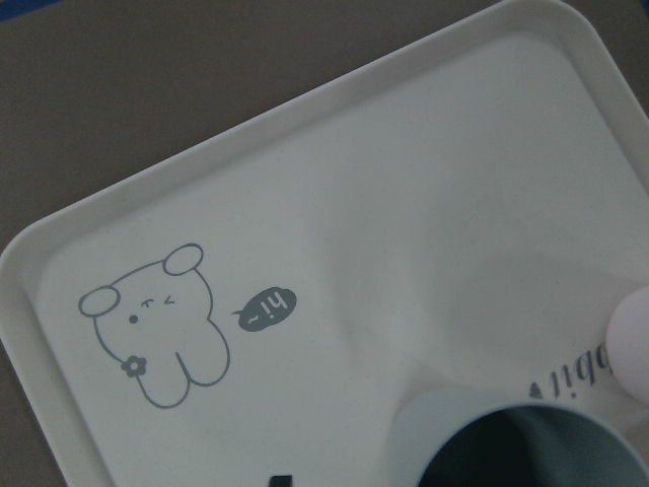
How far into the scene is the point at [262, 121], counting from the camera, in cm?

22.0 cm

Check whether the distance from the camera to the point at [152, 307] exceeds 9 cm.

Yes

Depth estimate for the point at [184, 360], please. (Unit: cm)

21.1 cm

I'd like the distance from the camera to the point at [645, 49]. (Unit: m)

0.246 m

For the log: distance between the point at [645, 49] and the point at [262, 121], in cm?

20.5 cm

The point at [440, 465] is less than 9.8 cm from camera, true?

No

